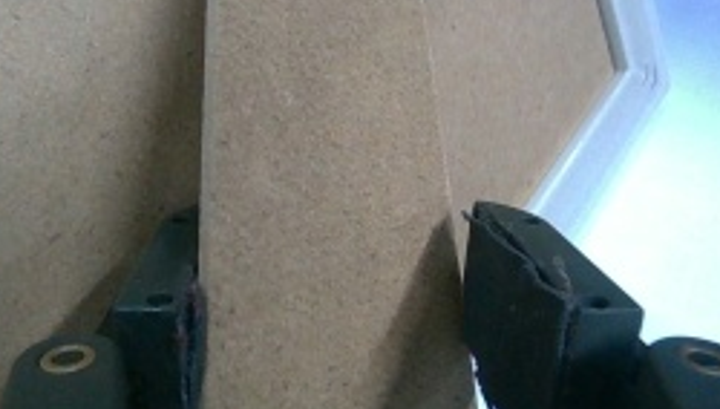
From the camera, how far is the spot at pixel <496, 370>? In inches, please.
It's 3.4 in away.
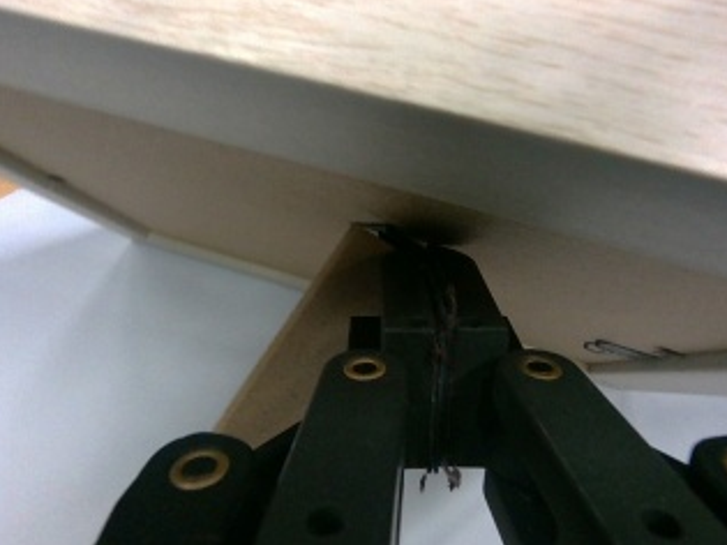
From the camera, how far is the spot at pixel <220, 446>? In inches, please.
It's 2.4 in away.
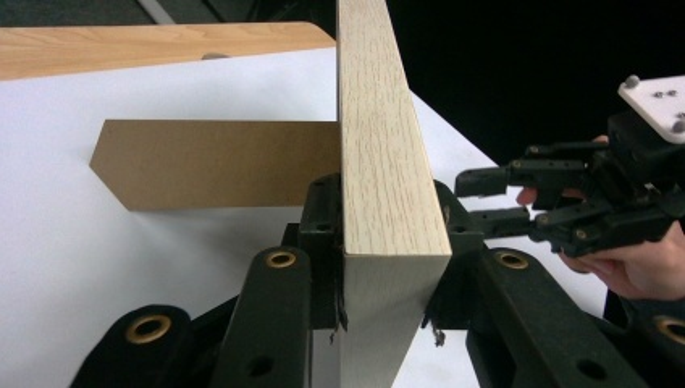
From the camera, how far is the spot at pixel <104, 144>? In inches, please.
It's 9.2 in away.
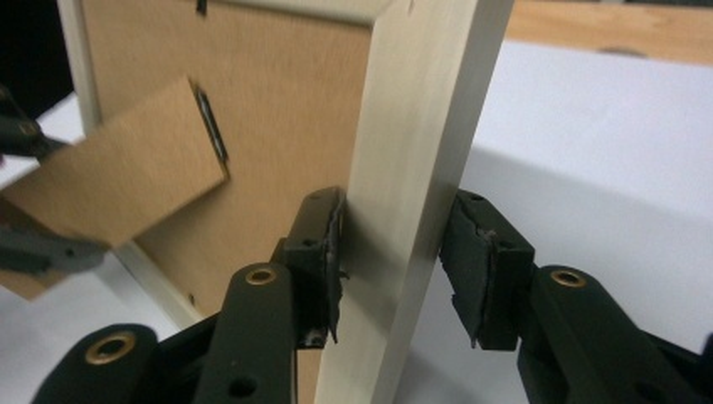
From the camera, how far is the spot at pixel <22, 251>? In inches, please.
It's 6.0 in away.
